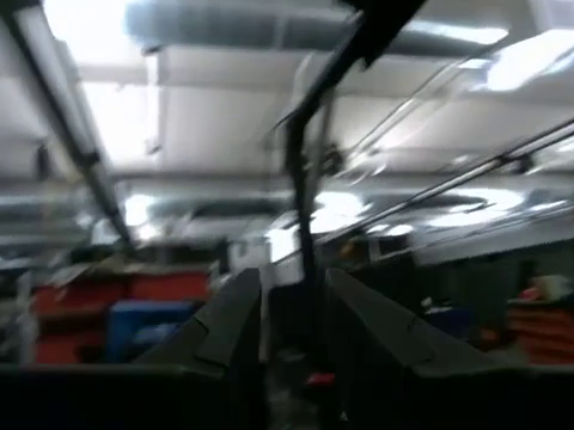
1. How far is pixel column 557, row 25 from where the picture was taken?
2.212 m.
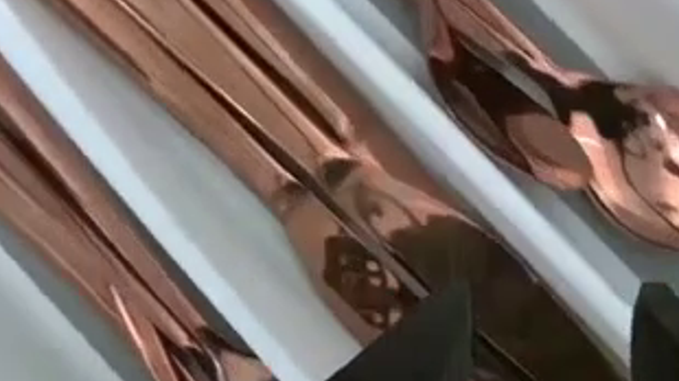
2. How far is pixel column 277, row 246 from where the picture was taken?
0.193 m.
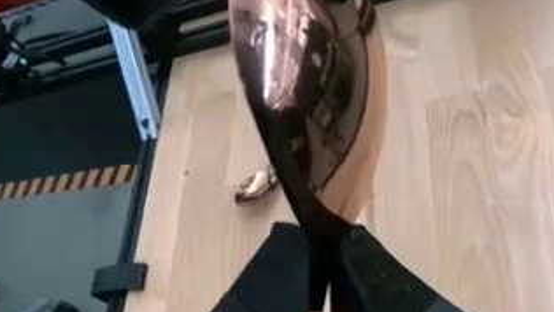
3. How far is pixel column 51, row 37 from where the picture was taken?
0.750 m.
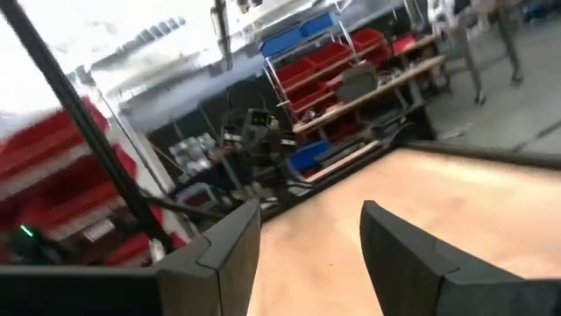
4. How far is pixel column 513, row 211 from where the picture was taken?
0.391 m.
